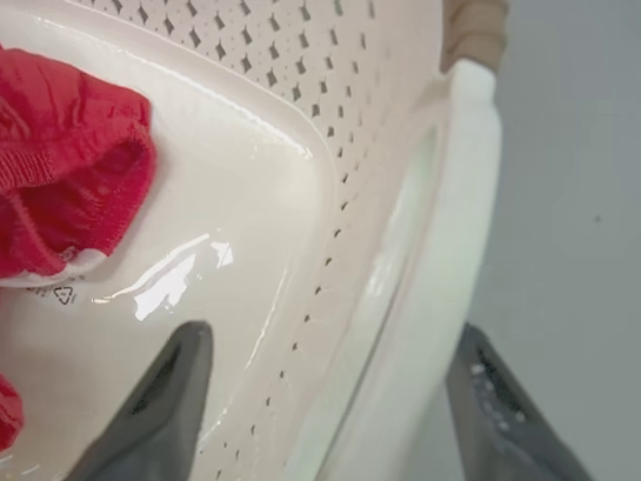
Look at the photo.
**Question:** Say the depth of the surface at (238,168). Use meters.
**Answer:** About 0.264 meters.

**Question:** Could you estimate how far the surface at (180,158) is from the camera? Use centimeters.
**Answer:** About 26.4 centimeters.

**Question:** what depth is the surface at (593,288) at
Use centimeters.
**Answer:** About 25.4 centimeters.

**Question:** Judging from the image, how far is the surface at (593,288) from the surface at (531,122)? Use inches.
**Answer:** About 3.2 inches.

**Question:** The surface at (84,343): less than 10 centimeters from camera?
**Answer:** No.

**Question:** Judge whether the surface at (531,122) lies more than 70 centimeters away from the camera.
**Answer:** No.

